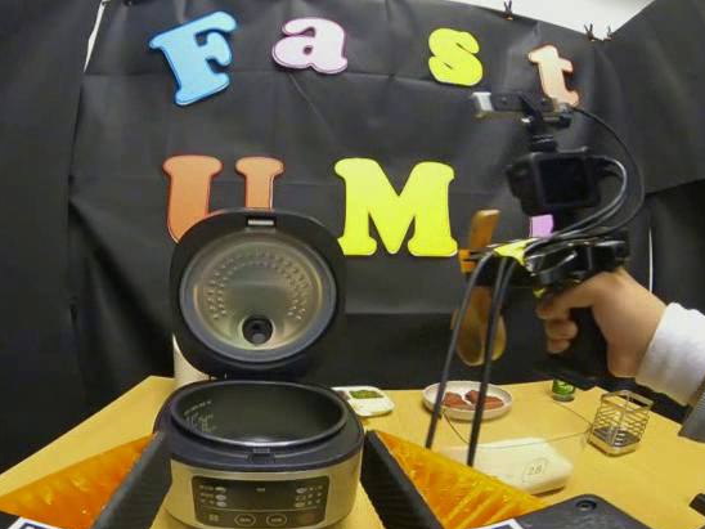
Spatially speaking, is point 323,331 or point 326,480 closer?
point 326,480

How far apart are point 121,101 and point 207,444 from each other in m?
1.081

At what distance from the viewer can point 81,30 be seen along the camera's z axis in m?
0.818

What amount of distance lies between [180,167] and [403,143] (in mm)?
610

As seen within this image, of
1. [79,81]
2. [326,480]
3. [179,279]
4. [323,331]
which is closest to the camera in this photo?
[326,480]

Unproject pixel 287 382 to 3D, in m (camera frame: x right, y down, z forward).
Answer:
(-0.083, 0.180, 0.525)

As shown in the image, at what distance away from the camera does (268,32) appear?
1.025m

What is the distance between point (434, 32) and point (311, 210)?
750 millimetres

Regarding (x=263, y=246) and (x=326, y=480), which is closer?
(x=326, y=480)

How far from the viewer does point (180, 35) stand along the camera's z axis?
0.978 meters

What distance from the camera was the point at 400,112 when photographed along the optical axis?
1080mm

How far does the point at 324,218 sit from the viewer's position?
106.2 cm

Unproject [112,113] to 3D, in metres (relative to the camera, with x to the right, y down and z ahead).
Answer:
(-0.656, -0.490, 0.939)

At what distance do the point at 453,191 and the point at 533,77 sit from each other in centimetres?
51.7

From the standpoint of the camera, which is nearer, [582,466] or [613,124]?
[582,466]

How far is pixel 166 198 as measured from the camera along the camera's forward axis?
3.218 ft

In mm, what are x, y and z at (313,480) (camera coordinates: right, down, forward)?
(-28, 227, 331)

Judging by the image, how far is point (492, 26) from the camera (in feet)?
3.478

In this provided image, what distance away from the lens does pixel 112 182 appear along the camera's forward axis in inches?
37.06

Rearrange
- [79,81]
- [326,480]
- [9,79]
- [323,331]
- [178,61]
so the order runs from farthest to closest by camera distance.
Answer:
[178,61]
[79,81]
[9,79]
[323,331]
[326,480]

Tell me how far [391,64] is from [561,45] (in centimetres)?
60.1

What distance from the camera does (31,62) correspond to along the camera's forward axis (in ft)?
2.227

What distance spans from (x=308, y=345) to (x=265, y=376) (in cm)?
7.6
